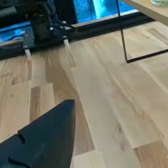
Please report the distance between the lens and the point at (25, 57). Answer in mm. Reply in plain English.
The scene depth at the point at (25, 57) is 721 millimeters.
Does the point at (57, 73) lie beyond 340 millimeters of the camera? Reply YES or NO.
YES
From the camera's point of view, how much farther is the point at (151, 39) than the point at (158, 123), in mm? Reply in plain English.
Along the depth axis, the point at (151, 39) lies beyond the point at (158, 123) by 277 millimeters.
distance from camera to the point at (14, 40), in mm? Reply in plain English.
The distance between the lens and the point at (14, 40) is 864 millimeters.
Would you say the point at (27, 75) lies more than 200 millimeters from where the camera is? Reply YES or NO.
YES
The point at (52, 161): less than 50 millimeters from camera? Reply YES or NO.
NO
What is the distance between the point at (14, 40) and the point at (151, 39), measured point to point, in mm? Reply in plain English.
In the real scene, the point at (14, 40) and the point at (151, 39) are separated by 451 millimeters, point to point.
